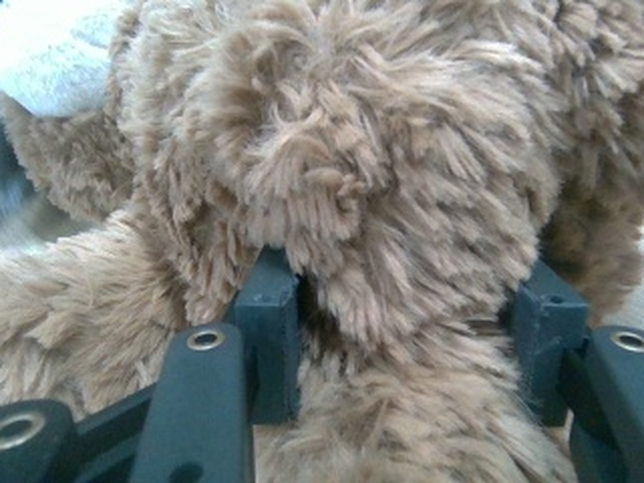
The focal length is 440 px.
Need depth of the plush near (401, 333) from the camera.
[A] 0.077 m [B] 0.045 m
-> [A] 0.077 m
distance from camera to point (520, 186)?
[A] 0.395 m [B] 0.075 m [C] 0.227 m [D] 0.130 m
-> [B] 0.075 m
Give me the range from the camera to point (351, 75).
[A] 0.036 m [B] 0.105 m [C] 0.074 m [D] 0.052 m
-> [C] 0.074 m
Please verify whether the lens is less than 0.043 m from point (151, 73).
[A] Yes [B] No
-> [B] No
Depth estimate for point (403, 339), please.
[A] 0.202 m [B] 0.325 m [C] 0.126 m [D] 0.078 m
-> [D] 0.078 m
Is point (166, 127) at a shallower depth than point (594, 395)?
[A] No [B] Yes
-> [A] No
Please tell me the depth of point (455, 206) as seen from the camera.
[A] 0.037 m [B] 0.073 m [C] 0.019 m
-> [B] 0.073 m
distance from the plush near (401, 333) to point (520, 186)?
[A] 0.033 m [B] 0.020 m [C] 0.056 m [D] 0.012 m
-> [A] 0.033 m
